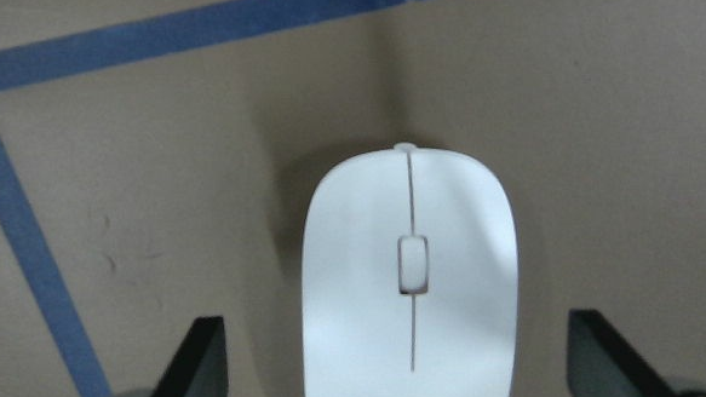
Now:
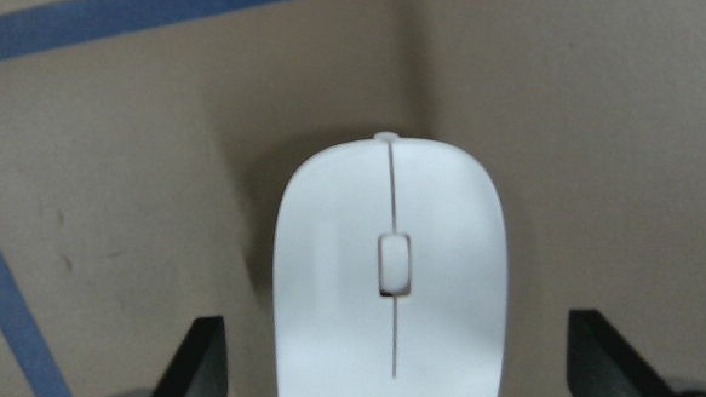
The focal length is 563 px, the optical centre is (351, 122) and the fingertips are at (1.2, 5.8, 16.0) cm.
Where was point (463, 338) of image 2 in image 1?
[476, 333]
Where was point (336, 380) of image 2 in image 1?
[358, 373]
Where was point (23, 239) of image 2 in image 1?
[72, 241]
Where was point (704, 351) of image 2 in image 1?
[703, 351]
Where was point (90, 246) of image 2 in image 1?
[132, 248]
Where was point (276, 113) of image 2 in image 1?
[305, 125]
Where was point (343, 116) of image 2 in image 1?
[366, 128]
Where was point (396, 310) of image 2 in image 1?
[415, 307]
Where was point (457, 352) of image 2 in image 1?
[471, 347]
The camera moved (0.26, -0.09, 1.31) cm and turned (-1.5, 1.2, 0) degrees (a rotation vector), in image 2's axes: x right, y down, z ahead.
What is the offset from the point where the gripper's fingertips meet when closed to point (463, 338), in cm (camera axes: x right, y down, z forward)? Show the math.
In image 1: (476, 333)
Lens distortion: small
Corrected for the turn = (476, 333) rotated by (1.5, -1.2, 0) degrees = (463, 315)
Parallax in y = 315 - 338 = -23 px
Pixels from centre = 315 - 122 = 193 px
Depth = (focal length * move down - pixels from centre * move ahead) / parallax = (563 * (-0.09) - 193 * 1.31) / (-23) = (-50.67 - 252.83) / (-23) = -303.5 / (-23) = 13.2 cm
Right of the camera = (x - centre x) * depth / focal length = (463 - 351) * 13.2 / 563 = 2.6 cm
Down from the camera = (y - centre y) * depth / focal length = (338 - 122) * 13.2 / 563 = 5.1 cm
Offset = (right, down, depth) - fingertips = (2.6, 5.1, 13.2) - (1.2, 5.8, 16.0) = (1.4, -0.7, -2.8) cm
Between the fingers? maybe
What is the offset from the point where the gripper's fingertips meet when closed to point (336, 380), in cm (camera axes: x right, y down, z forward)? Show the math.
In image 1: (358, 373)
Lens distortion: small
Corrected for the turn = (358, 373) rotated by (1.5, -1.2, 0) degrees = (346, 356)
Parallax in y = 356 - 380 = -24 px
Pixels from centre = 356 - 122 = 234 px
Depth = (focal length * move down - pixels from centre * move ahead) / parallax = (563 * (-0.09) - 234 * 1.31) / (-24) = (-50.67 - 306.54) / (-24) = -357.21 / (-24) = 14.9 cm
Right of the camera = (x - centre x) * depth / focal length = (336 - 351) * 14.9 / 563 = -0.4 cm
Down from the camera = (y - centre y) * depth / focal length = (380 - 122) * 14.9 / 563 = 6.8 cm
Offset = (right, down, depth) - fingertips = (-0.4, 6.8, 14.9) - (1.2, 5.8, 16.0) = (-1.6, 1.0, -1.1) cm
Between the fingers? yes
